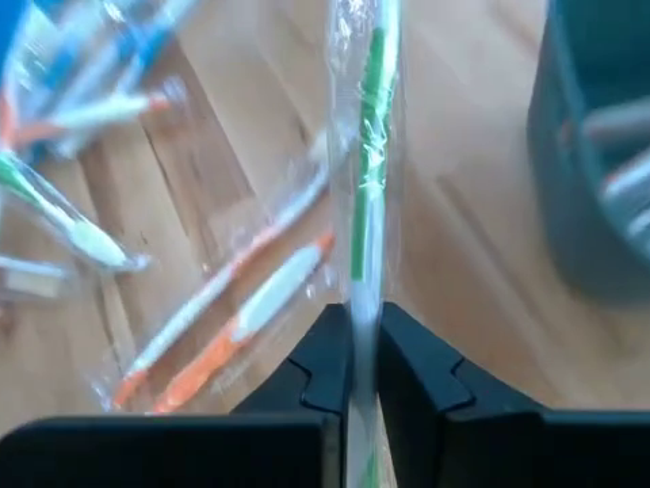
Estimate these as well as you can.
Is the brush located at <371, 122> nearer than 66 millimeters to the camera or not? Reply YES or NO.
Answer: NO
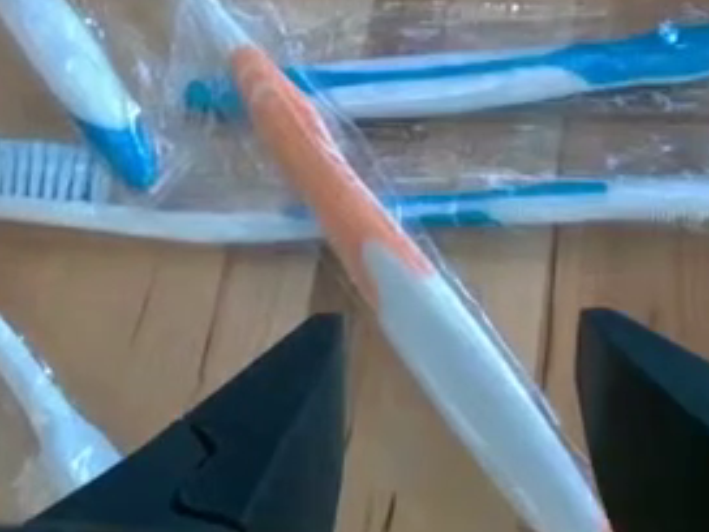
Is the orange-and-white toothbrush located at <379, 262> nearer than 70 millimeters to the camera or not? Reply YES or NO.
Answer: NO
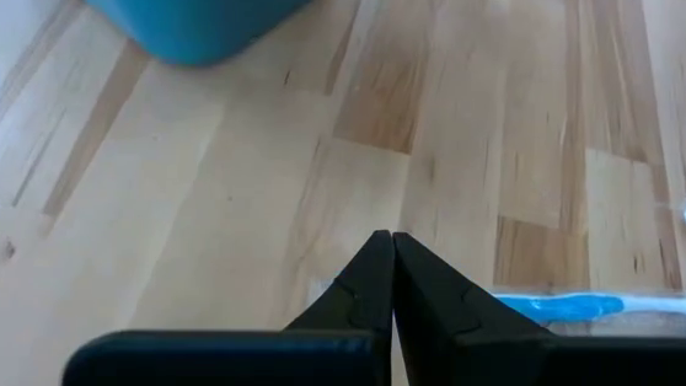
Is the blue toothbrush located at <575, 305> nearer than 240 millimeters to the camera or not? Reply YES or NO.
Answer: YES
